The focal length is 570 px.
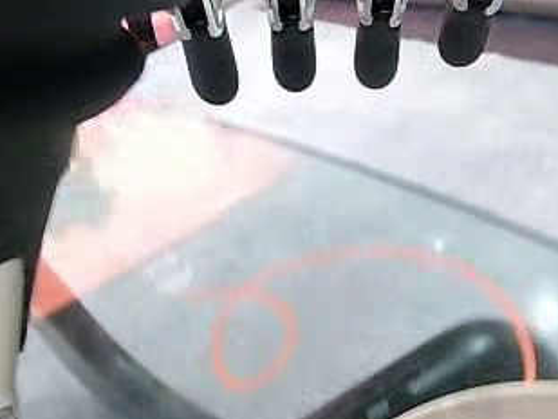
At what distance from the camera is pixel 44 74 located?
0.207 feet

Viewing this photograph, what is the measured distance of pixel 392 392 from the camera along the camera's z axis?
0.666ft

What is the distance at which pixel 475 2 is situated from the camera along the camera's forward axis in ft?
0.49

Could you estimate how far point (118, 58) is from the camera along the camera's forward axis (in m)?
0.07

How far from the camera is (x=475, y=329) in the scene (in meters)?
0.21

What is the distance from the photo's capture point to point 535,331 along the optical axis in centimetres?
21.6

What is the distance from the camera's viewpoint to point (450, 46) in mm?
166

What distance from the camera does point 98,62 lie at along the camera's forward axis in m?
0.07

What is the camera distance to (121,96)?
0.07m
